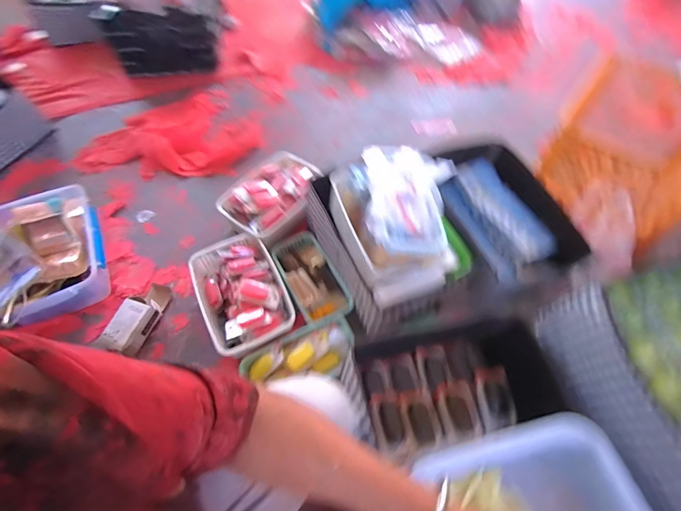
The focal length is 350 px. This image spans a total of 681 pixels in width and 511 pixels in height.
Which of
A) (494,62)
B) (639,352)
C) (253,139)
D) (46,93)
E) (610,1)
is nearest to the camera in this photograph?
(639,352)

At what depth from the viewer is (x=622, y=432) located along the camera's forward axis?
0.545 m

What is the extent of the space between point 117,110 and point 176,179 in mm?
519

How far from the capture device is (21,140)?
1.150m

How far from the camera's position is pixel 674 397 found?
0.519 metres

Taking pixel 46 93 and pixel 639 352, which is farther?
pixel 46 93

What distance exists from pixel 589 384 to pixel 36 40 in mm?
2355

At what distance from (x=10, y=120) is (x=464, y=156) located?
142.8cm

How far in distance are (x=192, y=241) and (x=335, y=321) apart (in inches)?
19.51

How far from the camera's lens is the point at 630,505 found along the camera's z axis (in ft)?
1.454

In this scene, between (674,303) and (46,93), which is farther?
(46,93)

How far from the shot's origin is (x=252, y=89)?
4.601 ft

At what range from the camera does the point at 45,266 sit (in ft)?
2.795

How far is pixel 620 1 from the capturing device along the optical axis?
182.2 centimetres

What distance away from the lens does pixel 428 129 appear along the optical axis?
1.322 metres

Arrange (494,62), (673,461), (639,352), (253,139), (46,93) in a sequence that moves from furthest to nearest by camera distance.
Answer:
1. (494,62)
2. (46,93)
3. (253,139)
4. (639,352)
5. (673,461)

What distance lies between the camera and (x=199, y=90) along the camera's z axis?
1408 mm

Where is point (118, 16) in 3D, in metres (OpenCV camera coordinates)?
(-0.825, -0.889, 1.305)

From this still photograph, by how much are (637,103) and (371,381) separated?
4.651 ft

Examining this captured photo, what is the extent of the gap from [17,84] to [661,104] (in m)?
2.502

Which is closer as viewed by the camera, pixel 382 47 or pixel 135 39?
pixel 135 39

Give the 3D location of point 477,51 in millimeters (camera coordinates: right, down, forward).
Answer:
(641, -955, 1642)

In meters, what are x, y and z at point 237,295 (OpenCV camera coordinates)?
(-0.248, 0.096, 0.843)
